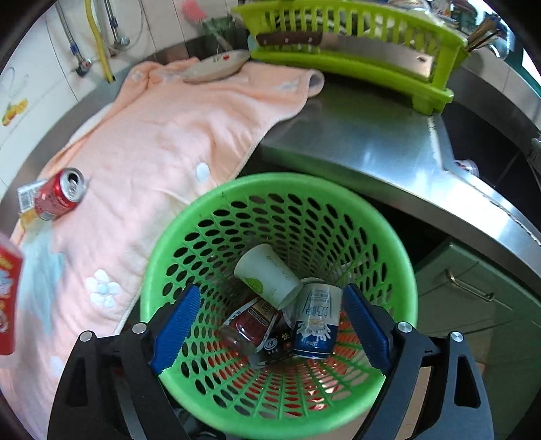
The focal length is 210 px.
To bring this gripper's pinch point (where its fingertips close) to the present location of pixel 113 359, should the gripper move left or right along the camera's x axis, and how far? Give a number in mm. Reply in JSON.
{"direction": "left", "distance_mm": 62}

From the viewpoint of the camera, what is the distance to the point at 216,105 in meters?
0.268

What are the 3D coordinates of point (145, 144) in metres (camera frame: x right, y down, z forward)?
(-0.188, -0.130, 0.255)

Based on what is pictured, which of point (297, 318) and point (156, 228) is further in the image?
point (297, 318)

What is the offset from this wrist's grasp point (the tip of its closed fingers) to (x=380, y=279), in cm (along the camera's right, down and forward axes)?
(11.8, 1.6, 6.8)

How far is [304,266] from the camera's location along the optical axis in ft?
1.227

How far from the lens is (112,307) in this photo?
6.51 inches

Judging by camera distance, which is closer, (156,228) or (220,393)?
(220,393)

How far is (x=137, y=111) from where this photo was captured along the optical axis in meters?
0.353

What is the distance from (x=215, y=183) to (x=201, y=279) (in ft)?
0.434

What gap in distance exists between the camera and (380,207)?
8.38 inches

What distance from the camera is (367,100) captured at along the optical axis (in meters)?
0.273

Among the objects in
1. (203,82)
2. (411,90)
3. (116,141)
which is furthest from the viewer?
(203,82)

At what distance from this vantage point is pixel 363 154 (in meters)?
0.204

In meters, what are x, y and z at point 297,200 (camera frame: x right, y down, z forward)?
(0.034, -0.037, 0.254)

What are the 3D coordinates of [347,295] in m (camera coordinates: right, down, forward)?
(0.043, 0.036, 0.107)

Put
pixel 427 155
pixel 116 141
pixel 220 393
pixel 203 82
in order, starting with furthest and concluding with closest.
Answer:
pixel 203 82
pixel 116 141
pixel 427 155
pixel 220 393

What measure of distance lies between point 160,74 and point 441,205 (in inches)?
29.58

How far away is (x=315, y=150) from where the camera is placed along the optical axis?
21.3cm

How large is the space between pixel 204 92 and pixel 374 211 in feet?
1.187

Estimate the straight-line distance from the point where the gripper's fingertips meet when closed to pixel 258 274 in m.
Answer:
0.154

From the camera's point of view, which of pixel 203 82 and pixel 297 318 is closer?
pixel 297 318

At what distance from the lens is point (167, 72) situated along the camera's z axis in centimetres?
44.1

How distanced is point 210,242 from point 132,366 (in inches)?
8.78

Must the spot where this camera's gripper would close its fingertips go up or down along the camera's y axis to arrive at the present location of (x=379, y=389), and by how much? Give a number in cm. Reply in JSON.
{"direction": "down", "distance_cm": 9.3}

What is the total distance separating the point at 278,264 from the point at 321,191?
120 millimetres

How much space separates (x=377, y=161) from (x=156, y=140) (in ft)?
0.968
